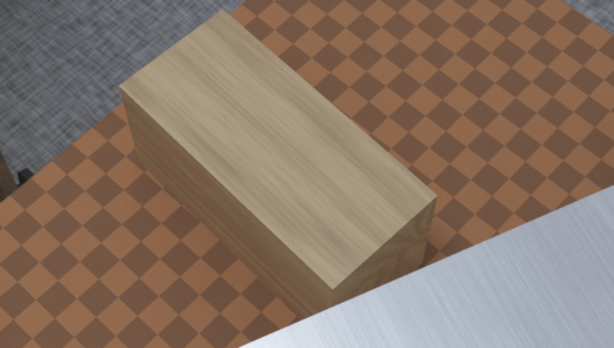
1. Which is the more faraway one, the point at column 421, row 35 or the point at column 255, row 43?
point at column 421, row 35
2. How much depth separates the block at column 276, row 169 from the point at column 418, row 172, in inches? No need to be exact. Leave out the unit.
3
3. checking depth order, the point at column 296, row 195 or the point at column 474, row 311 nearer the camera?
point at column 474, row 311
